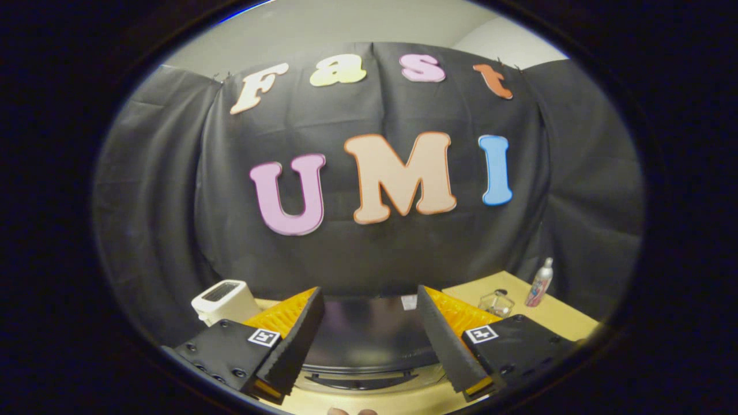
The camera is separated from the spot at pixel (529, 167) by 57.8 centimetres.
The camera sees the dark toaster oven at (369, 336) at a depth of 37.2 centimetres.
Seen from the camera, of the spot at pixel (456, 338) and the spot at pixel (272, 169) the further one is the spot at pixel (272, 169).
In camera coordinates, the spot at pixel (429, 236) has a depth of 61.3 centimetres.
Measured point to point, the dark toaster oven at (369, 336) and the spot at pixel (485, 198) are 62.8 centimetres apart.
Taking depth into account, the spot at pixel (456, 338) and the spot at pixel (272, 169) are 68.0 centimetres apart.
